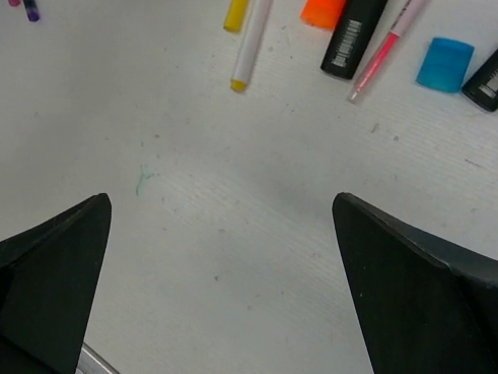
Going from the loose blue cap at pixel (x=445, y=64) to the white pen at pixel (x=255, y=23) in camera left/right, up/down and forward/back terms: 12 centimeters left, 4 centimeters up and 6 centimeters forward.
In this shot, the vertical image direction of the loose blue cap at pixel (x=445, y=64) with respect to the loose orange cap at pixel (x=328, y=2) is down.
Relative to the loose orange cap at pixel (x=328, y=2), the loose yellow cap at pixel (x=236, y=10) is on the left in the image.
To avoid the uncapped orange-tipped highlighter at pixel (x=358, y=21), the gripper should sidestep left.
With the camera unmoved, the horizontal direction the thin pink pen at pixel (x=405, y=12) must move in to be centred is left.
